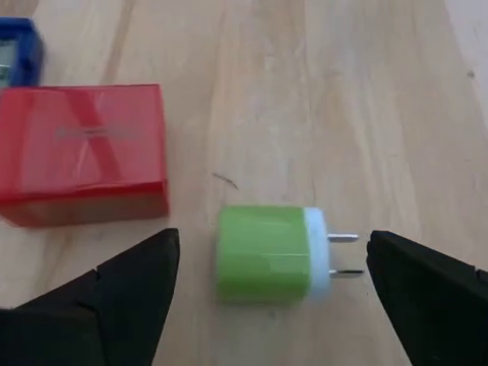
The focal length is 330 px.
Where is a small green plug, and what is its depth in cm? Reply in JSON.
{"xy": [267, 252], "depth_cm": 10.5}
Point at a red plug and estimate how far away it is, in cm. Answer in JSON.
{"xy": [75, 153], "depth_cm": 10.7}
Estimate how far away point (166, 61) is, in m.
0.160
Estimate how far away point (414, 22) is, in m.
0.194
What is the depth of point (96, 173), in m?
0.105
